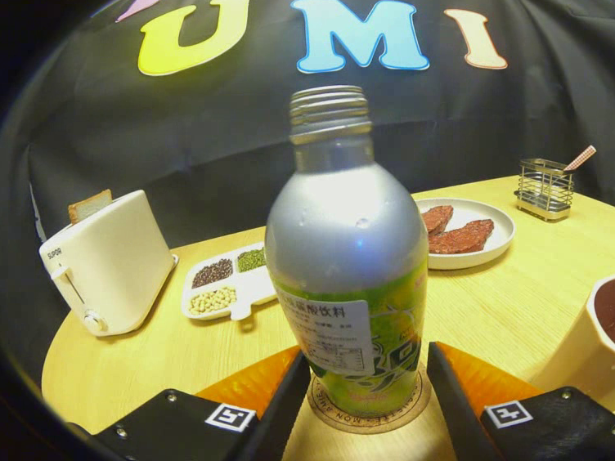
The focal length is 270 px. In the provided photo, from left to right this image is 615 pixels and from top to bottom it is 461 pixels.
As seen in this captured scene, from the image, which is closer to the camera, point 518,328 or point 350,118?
point 350,118

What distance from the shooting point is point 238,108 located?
1.592 feet

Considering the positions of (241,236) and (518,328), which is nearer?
(518,328)

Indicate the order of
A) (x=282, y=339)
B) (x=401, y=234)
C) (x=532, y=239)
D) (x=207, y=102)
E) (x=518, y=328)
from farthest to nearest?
(x=207, y=102) → (x=532, y=239) → (x=282, y=339) → (x=518, y=328) → (x=401, y=234)

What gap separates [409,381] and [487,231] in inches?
10.51

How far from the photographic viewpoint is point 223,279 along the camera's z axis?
1.074ft

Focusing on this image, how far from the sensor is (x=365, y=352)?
0.087 m

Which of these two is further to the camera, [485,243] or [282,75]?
[282,75]

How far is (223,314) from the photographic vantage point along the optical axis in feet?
0.870

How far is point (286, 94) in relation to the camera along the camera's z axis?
0.489m

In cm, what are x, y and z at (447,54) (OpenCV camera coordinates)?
(31.7, -53.8, 47.5)

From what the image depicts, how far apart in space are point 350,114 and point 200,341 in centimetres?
26.8

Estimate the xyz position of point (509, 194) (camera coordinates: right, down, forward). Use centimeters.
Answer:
(40.6, -9.2, 43.0)

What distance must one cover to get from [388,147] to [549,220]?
381 millimetres

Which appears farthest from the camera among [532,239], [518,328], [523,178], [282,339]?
[523,178]

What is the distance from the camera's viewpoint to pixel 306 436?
127mm

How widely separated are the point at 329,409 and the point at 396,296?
4.56 inches

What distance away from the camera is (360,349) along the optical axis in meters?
0.086

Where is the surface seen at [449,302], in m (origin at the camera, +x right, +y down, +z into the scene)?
(0.130, 0.078, 0.215)

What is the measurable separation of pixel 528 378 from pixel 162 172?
26.07 inches

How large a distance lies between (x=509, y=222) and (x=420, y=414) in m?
0.299

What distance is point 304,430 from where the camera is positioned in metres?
0.132

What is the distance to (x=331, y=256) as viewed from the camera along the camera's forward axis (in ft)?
0.243
